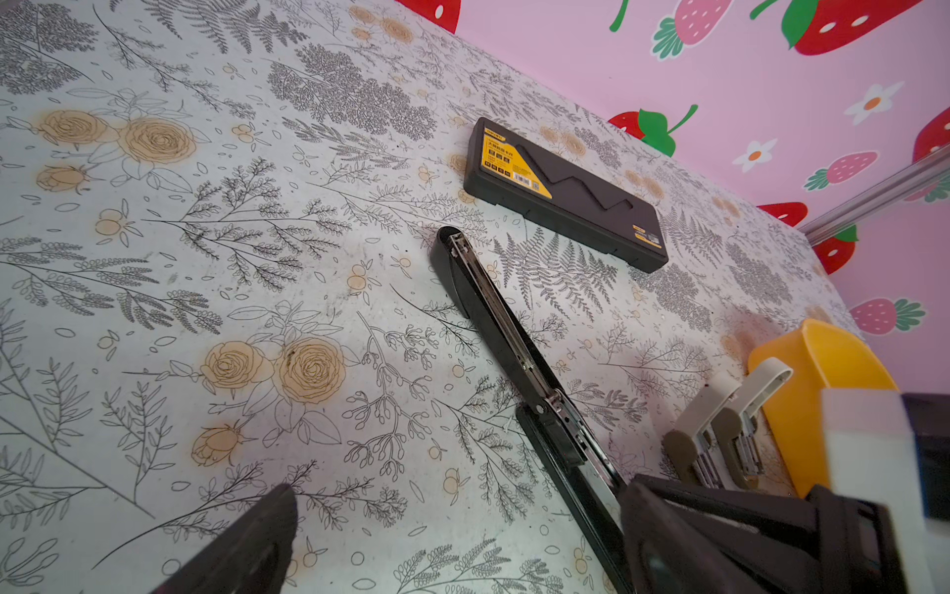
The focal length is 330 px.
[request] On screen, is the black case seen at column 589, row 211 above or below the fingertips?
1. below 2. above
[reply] 2
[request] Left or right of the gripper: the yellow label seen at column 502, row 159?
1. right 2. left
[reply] 1
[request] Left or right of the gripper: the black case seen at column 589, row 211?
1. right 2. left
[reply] 1
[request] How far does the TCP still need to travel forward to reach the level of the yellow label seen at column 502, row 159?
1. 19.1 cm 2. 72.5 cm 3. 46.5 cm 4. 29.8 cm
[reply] 4
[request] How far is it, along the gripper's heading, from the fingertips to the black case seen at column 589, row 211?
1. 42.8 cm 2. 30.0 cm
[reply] 2
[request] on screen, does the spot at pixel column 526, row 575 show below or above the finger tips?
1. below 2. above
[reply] 1
